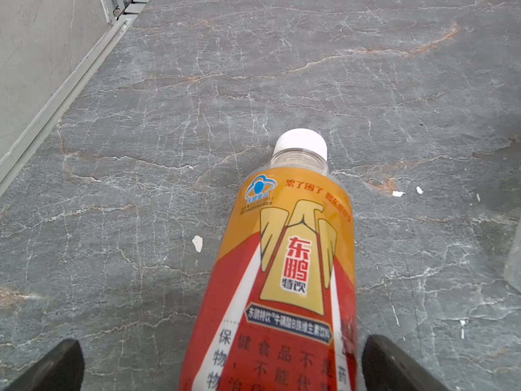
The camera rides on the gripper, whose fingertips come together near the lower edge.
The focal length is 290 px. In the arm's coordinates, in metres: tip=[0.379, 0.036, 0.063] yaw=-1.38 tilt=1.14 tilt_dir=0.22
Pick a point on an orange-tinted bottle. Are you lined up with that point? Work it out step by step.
Orange-tinted bottle: at (268, 374)
Where the gripper would land if lowered vertically: (221, 361)
Gap right in the picture ≈ 0.014 m
Gap up in the picture ≈ -0.005 m
Picture right, in the arm's axes = (cos(yaw), sin(yaw)) = (cos(-1.38), sin(-1.38)) = (0.190, -0.982)
Picture up, in the arm's axes = (-sin(yaw), cos(yaw)) = (0.982, 0.190)
Move = gap right · picture right + gap up · picture up = 0.014 · (0.190, -0.982) + (-0.005) · (0.982, 0.190) = (-0.002, -0.015) m
Target = tip + move = (0.379, 0.036) + (-0.002, -0.015) = (0.377, 0.021) m
Length of the move = √((-0.002)² + (-0.015)²) = 0.015 m
Lined up (within 0.02 m)? 0.015 < 0.02, so yes
